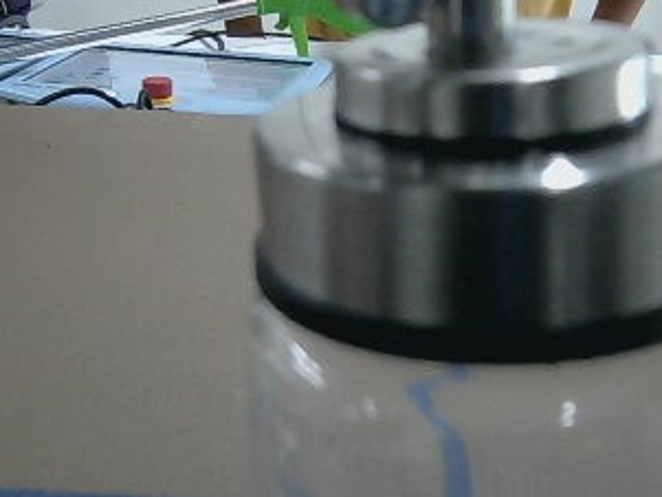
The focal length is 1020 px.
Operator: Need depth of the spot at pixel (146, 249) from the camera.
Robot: 47.0 centimeters
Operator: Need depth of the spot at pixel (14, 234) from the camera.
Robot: 47.9 centimeters
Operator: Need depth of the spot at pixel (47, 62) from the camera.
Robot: 104.1 centimeters
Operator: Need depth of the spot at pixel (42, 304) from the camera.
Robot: 41.6 centimeters
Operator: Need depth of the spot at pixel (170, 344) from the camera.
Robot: 39.1 centimeters
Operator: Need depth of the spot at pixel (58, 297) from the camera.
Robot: 42.3 centimeters
